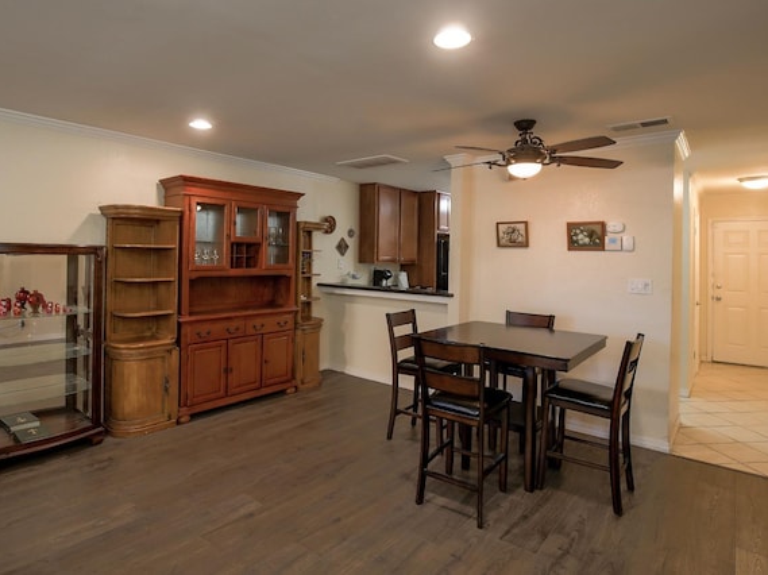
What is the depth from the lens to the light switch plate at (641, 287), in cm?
370.7
